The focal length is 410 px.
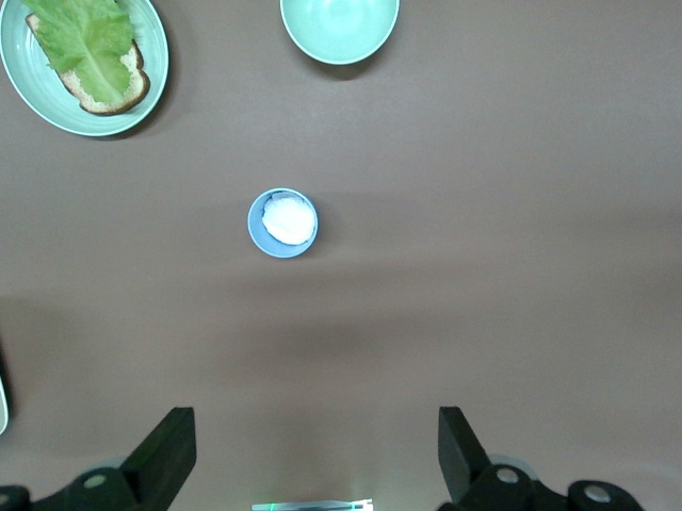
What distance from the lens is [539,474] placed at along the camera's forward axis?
2.135ft

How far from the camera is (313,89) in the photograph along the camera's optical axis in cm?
52.8

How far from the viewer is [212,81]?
20.62 inches

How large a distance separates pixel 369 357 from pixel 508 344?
0.676 feet

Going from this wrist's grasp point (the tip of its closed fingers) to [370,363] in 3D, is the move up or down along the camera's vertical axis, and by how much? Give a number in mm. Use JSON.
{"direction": "down", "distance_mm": 90}

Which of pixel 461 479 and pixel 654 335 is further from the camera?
pixel 654 335

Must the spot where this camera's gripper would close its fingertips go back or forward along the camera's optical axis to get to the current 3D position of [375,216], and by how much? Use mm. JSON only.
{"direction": "forward", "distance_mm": 399}

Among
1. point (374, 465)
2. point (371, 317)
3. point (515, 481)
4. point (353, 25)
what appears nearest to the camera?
point (515, 481)

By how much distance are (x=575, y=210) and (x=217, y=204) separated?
49.0 cm

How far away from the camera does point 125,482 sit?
0.10m

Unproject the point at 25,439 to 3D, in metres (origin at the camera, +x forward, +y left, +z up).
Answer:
(0.626, 0.487, -0.274)

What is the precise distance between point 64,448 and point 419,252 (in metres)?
0.62

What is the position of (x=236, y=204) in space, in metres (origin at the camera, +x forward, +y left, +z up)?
(0.557, 0.146, 0.075)

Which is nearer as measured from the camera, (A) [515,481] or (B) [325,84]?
(A) [515,481]

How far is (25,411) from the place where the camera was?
616mm

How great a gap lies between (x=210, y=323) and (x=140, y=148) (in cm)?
25.5

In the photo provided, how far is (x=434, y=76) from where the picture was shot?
1.727ft

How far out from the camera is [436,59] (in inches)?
20.55

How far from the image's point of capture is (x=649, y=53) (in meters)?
0.53

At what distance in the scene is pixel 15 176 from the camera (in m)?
0.54

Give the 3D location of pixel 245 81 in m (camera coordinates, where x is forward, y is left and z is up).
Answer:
(0.524, 0.126, 0.228)

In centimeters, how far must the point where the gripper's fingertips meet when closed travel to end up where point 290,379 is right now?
46.7

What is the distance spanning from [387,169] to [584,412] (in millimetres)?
479

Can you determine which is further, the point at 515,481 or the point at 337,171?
the point at 337,171

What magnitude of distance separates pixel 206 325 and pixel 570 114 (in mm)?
575

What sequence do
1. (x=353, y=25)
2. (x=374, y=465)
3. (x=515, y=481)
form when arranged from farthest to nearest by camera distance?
1. (x=374, y=465)
2. (x=353, y=25)
3. (x=515, y=481)

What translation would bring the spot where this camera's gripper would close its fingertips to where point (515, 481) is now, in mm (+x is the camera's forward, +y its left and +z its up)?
(-64, -52, 8)
